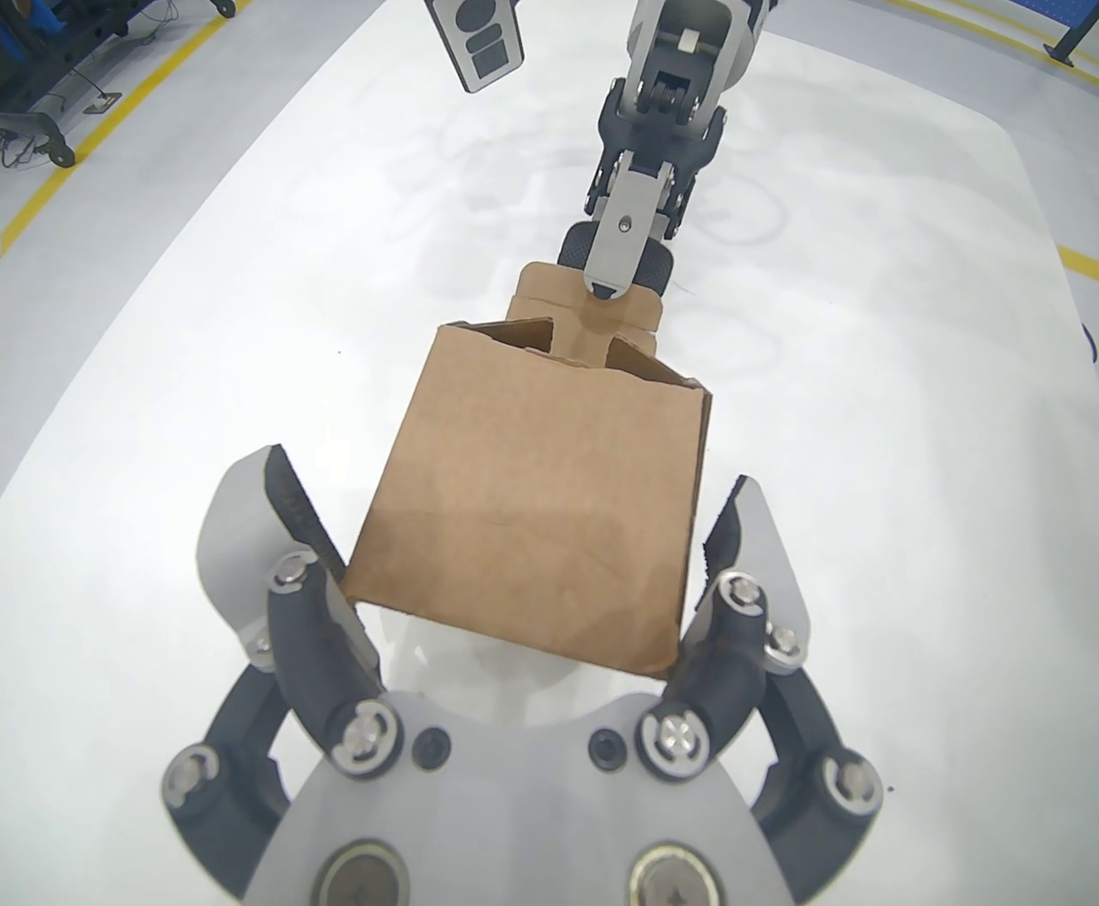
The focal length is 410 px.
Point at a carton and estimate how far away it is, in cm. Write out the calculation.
Location: (533, 514)
Opposite edges: (394, 444), (693, 524)
Apparent size = √((693 - 394)² + (524 - 444)²) = 310 px
Physical size ≈ 7.9 cm
Distance = focal length × physical size / apparent size = 410 × 7.9 / 310 = 10.4 cm
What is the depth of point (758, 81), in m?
0.313
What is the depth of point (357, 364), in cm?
20.7
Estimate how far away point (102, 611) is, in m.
0.161
